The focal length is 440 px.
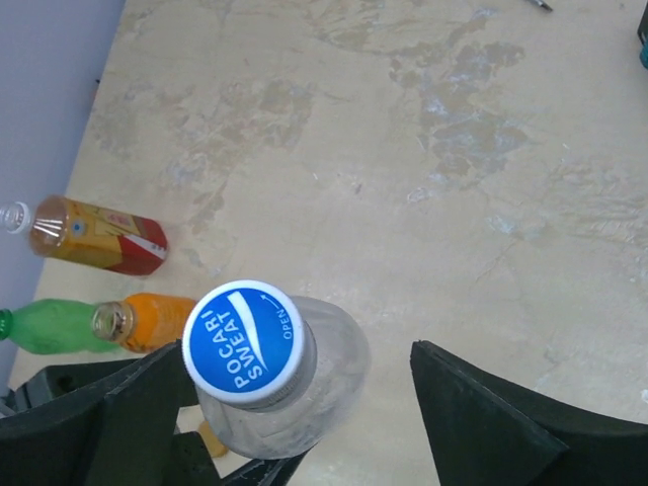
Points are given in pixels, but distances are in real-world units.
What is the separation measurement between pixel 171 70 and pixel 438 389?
615 millimetres

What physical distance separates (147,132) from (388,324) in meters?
0.430

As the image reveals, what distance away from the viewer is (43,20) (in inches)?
24.02

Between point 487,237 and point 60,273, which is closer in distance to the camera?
point 487,237

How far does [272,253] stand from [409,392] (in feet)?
0.655

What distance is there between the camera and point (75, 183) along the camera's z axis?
652mm

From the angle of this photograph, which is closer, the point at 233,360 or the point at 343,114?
the point at 233,360

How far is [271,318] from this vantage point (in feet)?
0.339

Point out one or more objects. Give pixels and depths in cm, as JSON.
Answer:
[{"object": "uncapped amber bottle", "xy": [96, 235], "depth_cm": 45.3}, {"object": "uncapped orange bottle", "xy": [157, 319], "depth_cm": 43.4}, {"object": "green bottle", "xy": [51, 326], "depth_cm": 45.2}, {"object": "blue cap", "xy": [243, 341], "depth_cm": 10.1}]

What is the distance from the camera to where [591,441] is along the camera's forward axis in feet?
0.197

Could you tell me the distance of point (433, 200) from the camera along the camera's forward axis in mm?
417

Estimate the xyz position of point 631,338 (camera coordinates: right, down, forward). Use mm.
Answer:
(229, 72, 334)

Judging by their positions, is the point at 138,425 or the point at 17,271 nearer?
the point at 138,425

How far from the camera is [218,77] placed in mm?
567

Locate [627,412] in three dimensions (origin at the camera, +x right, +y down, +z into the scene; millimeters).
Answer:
(222, 124, 326)

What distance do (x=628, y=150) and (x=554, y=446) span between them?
1.223ft

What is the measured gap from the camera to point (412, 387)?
0.392 meters

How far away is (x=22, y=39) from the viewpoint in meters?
0.592
